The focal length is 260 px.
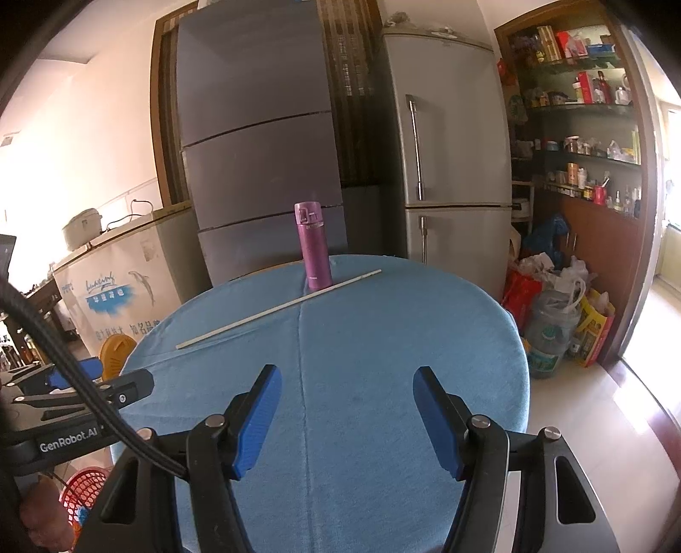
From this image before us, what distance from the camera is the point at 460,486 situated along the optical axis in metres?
0.210

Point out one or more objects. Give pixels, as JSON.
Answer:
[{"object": "red plastic basket", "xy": [85, 488]}]

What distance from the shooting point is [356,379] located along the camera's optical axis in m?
0.384

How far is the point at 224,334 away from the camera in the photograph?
1.742 feet

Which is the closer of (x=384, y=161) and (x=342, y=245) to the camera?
(x=342, y=245)

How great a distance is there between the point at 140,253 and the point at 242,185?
2.032 ft

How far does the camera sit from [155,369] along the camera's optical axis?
432 mm

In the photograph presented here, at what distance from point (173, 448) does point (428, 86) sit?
3.641 ft

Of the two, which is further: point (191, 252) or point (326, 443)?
point (191, 252)

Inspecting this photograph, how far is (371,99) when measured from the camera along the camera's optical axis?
1168 mm

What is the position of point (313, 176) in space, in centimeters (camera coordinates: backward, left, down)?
(-81.1, 10.6, -41.9)

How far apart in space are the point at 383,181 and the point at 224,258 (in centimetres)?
89.7

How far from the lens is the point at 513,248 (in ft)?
3.851

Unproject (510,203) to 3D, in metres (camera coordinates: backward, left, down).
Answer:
(-0.917, -0.714, -0.424)

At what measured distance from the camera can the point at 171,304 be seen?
104.6 cm

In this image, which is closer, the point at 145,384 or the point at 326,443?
the point at 145,384

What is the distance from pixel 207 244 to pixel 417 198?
2.659ft

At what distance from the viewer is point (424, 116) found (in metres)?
0.744
